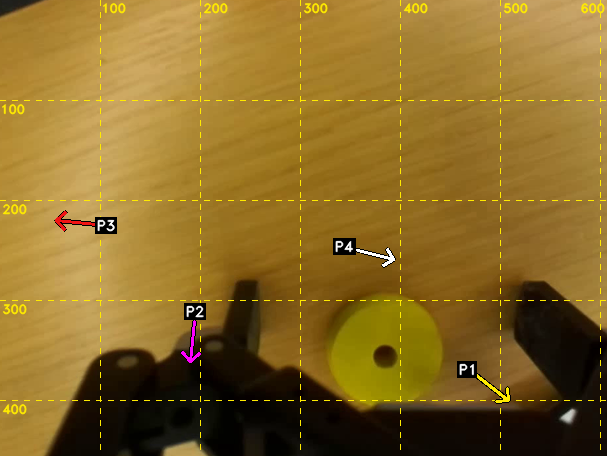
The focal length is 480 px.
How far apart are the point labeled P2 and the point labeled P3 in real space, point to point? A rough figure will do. 0.08 m
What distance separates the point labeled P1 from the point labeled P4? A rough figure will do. 0.06 m
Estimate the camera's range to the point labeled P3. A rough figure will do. 0.15 m
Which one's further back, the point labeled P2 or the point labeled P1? the point labeled P1
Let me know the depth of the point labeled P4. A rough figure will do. 0.16 m
